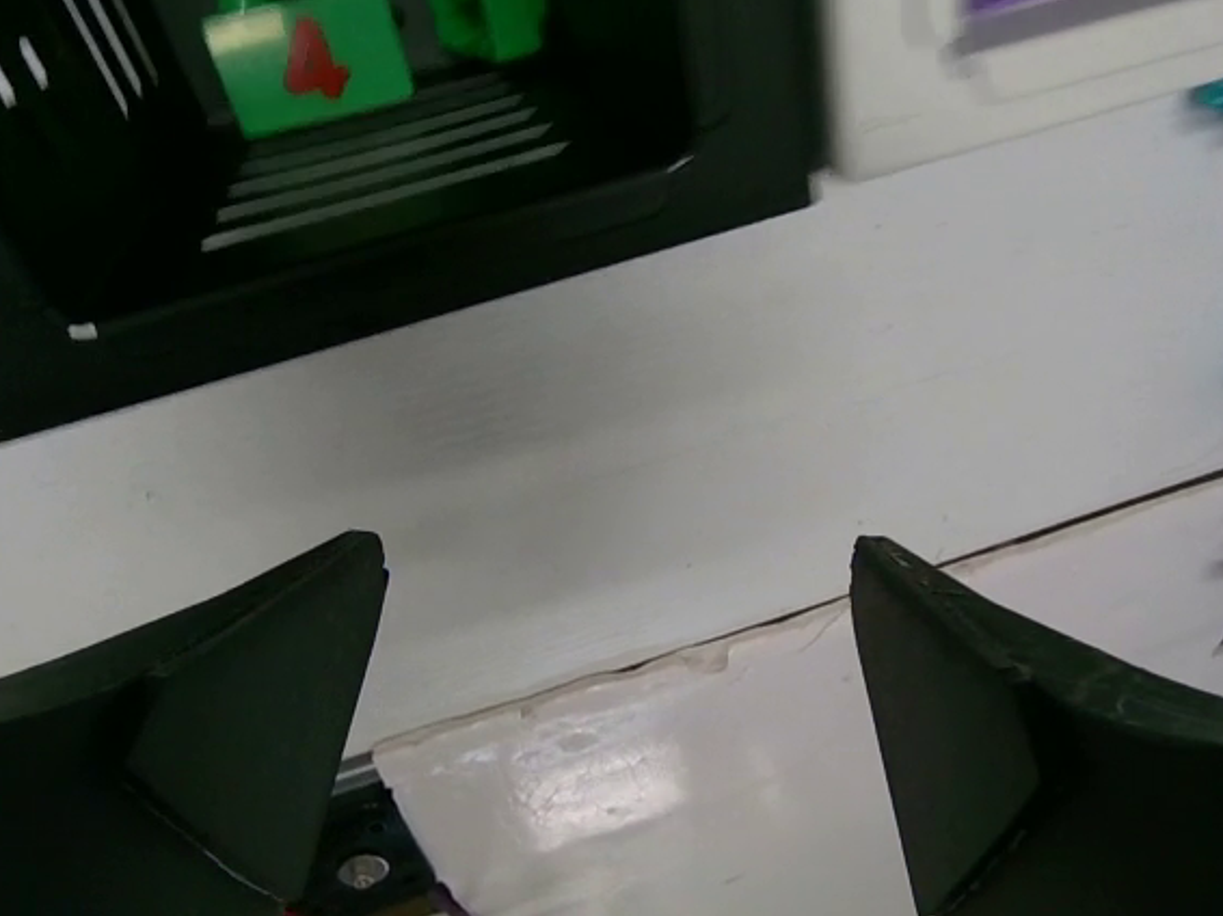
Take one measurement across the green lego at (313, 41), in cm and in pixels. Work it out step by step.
Actual size ≈ 3.2 cm
Edge pixels: (216, 68), (393, 20)
Size in the image = √((393 − 216)² + (68 − 20)²) = 183 px
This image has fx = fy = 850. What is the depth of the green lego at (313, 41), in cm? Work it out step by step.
Distance from the camera = focal length × actual size ÷ size in the image = 850 × 3.2 ÷ 183 = 14.9 cm
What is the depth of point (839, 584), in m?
0.345
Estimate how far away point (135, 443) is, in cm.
23.7
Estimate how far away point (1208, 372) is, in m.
0.336
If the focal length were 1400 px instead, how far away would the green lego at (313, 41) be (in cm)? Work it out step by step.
Distance from the camera = focal length × actual size ÷ size in the image = 1400 × 3.2 ÷ 183 = 24.5 cm
